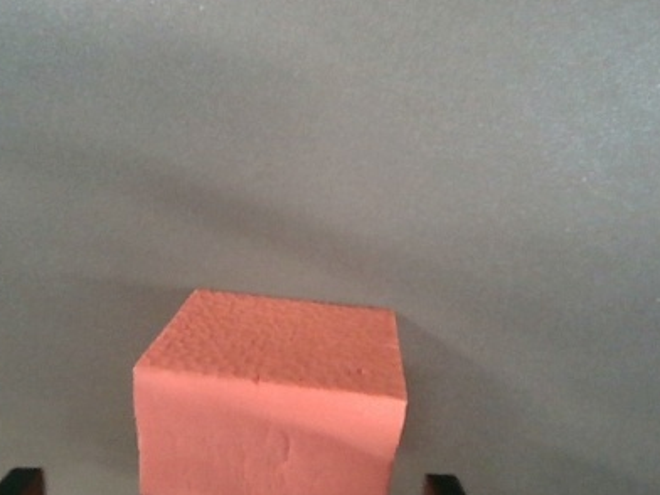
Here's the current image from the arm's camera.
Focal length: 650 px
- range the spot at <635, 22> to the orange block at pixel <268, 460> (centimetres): 13.7
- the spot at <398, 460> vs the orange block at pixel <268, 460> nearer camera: orange block at pixel <268, 460>
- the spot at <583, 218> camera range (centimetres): 17.8
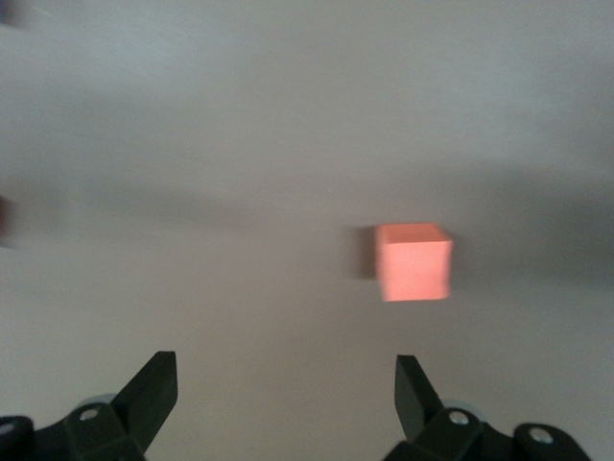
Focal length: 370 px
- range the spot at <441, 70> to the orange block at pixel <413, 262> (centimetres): 18.9
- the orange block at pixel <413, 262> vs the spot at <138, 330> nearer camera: orange block at pixel <413, 262>
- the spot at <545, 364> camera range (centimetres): 45.8
